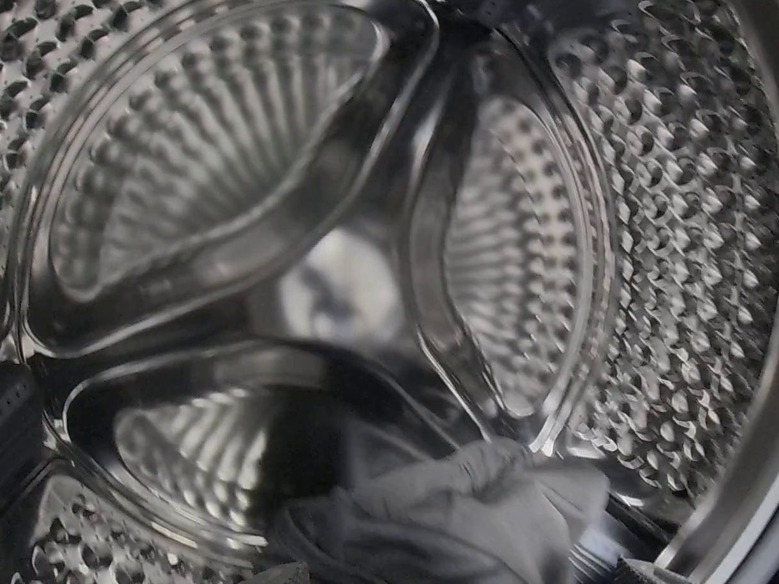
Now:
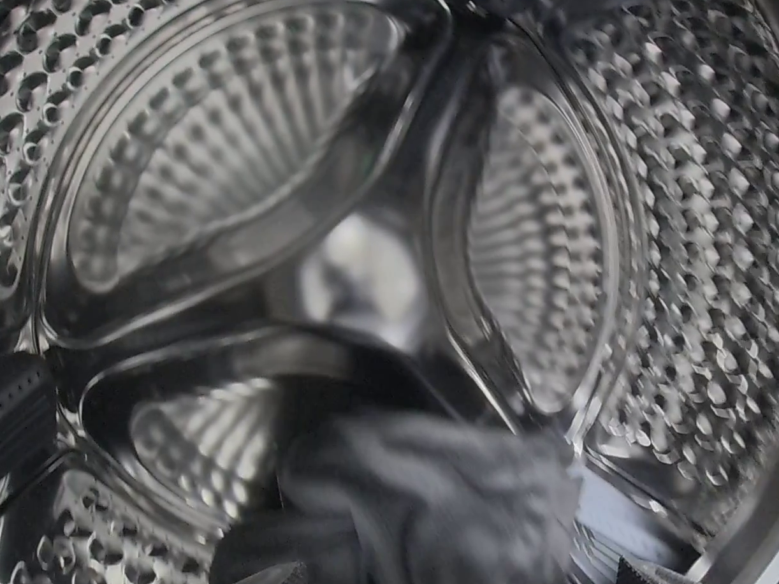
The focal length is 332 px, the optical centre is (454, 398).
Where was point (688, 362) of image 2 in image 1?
[654, 372]
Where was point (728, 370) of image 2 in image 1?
[691, 382]
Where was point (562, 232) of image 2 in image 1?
[538, 240]
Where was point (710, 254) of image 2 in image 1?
[680, 271]
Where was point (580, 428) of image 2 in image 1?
[550, 432]
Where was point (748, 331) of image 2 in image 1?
[712, 347]
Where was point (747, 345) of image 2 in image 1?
[710, 361]
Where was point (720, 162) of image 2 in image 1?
[695, 183]
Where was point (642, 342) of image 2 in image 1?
[611, 352]
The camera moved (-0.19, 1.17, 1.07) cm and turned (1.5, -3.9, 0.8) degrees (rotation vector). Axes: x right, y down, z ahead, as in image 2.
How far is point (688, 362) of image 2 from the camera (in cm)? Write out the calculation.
Same point in image 1: (654, 372)
Lens distortion: too large to triangulate
Estimated depth ≈ 22.8 cm
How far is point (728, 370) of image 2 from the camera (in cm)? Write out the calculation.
Same point in image 1: (691, 382)
Lens distortion: too large to triangulate
Estimated depth ≈ 19.7 cm
